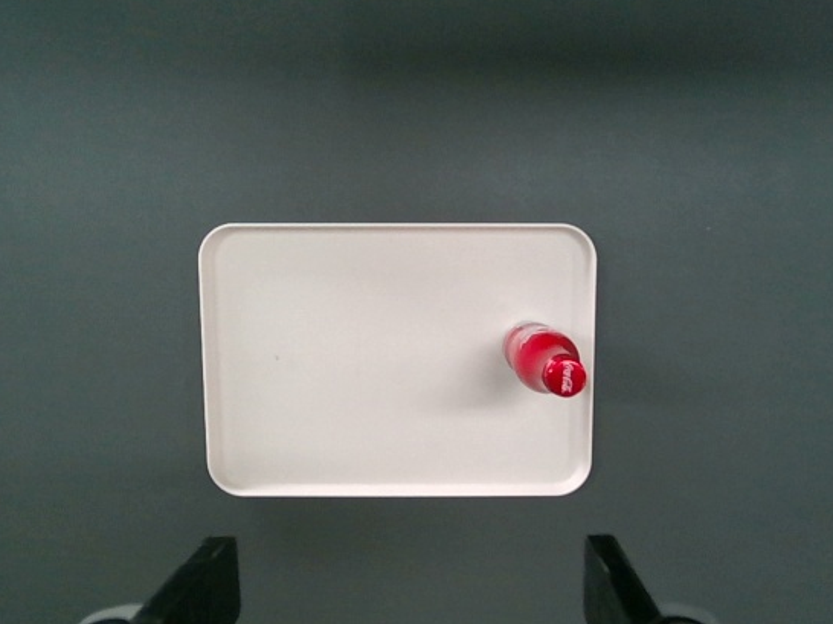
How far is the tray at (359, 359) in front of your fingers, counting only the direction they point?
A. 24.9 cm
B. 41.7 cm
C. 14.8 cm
B
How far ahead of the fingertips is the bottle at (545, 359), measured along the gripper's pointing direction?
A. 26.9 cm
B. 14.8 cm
A
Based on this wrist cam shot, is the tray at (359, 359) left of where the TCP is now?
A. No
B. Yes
B
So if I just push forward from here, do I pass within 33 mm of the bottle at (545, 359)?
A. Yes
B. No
B
